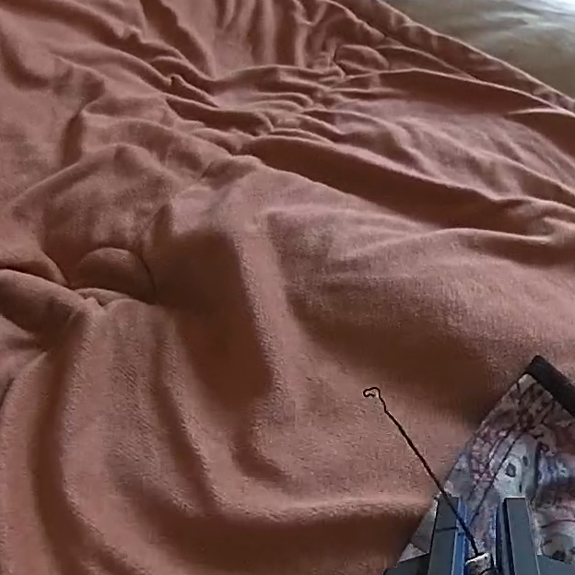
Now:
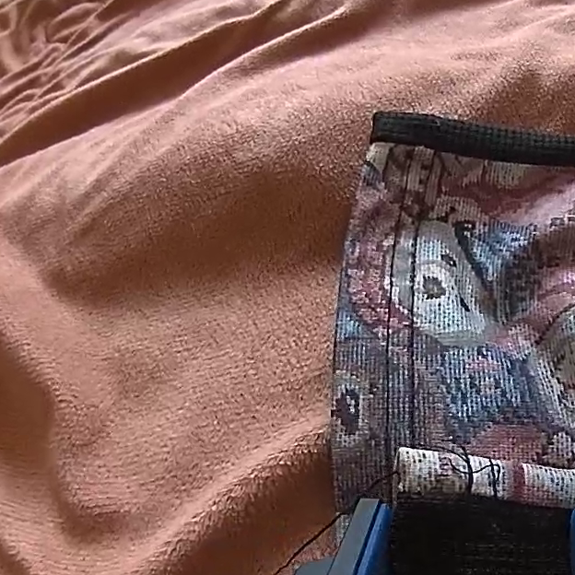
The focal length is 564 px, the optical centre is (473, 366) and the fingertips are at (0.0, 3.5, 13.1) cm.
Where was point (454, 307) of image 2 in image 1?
[515, 486]
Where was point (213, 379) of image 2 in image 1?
[372, 439]
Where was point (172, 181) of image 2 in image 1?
[403, 304]
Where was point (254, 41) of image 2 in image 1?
[486, 221]
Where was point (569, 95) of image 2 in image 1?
out of view
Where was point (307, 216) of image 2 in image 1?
[466, 382]
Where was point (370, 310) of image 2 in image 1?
[476, 463]
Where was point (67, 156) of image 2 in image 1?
[332, 210]
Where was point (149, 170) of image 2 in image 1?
[392, 283]
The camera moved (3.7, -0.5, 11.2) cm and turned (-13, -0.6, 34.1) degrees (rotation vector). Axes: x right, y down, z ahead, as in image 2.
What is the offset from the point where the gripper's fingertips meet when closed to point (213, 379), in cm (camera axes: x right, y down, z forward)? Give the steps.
In image 1: (372, 439)
Lens distortion: too large to triangulate
Depth by eye ≈ 13.8 cm
Right of the camera ≈ -6.9 cm
Down from the camera ≈ 0.3 cm
Offset = (right, down, depth) - fingertips = (-6.9, 0.3, 13.8) - (0.0, 3.5, 13.1) = (-6.9, -3.2, 0.7) cm
Would closing now pinch that exact spot? no
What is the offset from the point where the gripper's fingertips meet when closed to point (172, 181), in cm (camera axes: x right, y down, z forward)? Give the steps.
In image 1: (403, 304)
Lens distortion: too large to triangulate
Depth by eye ≈ 16.3 cm
Right of the camera ≈ -10.1 cm
Down from the camera ≈ -6.2 cm
Offset = (right, down, depth) - fingertips = (-10.1, -6.2, 16.3) - (0.0, 3.5, 13.1) = (-10.1, -9.7, 3.2) cm
Would closing now pinch that exact spot? no
